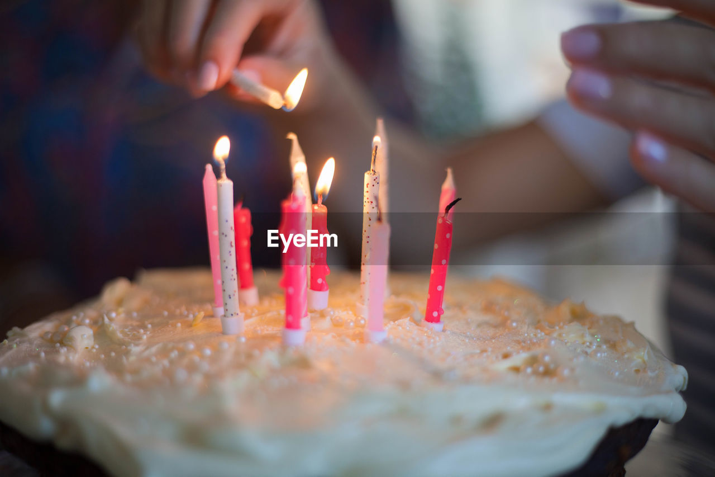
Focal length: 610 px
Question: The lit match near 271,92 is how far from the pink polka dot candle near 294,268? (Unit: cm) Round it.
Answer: roughly 7 centimetres

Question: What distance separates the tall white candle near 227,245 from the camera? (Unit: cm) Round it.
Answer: It's about 21 centimetres away.

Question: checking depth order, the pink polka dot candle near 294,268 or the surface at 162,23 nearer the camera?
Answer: The pink polka dot candle near 294,268 is closer.

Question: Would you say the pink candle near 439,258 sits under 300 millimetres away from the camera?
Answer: Yes

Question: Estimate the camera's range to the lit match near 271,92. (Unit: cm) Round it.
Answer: Close to 23 centimetres.

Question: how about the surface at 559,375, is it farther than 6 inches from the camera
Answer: Yes

